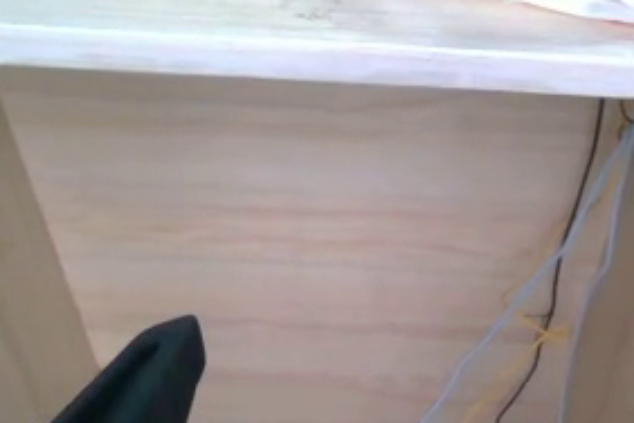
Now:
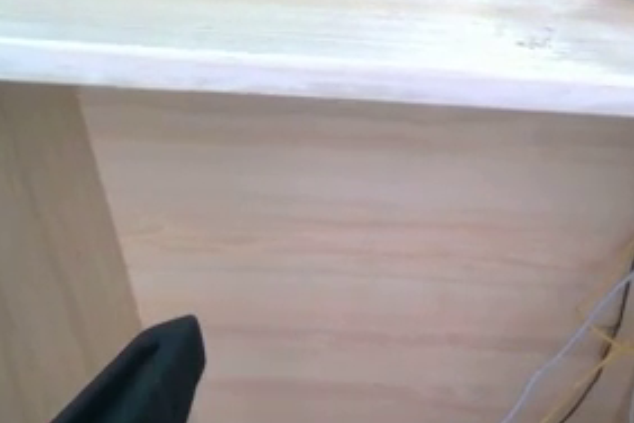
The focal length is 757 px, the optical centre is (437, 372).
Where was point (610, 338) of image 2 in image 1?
[539, 326]
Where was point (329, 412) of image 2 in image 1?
[272, 401]
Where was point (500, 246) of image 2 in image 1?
[426, 233]
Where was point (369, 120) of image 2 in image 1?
[286, 107]
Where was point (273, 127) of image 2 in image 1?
[190, 114]
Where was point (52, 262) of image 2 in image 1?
out of view
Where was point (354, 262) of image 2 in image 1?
[282, 250]
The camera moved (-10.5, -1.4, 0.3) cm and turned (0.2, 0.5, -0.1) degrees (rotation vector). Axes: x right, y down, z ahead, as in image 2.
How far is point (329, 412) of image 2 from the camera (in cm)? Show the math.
Match in image 1: (272, 401)
Lens distortion: small
With the camera's turn undone = (272, 401) rotated by (-0.2, -0.5, 0.1) degrees = (265, 403)
Parallax in x = 265 - 329 = -64 px
Pixels from centre = 265 - 437 = -172 px
Depth = (focal length * move right - pixels from centre * move ahead) / parallax = (757 * (-10.5) - (-172) * 0.3) / (-64) = (-7948.5 - (-51.6)) / (-64) = -7896.9 / (-64) = 123.4 cm
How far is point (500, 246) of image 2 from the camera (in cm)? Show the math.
Match in image 1: (426, 233)
Lens distortion: small
With the camera's turn undone = (426, 233) rotated by (-0.2, -0.5, 0.1) degrees = (420, 236)
Parallax in x = 420 - 500 = -80 px
Pixels from centre = 420 - 437 = -17 px
Depth = (focal length * move right - pixels from centre * move ahead) / parallax = (757 * (-10.5) - (-17) * 0.3) / (-80) = (-7948.5 - (-5.1)) / (-80) = -7943.4 / (-80) = 99.3 cm
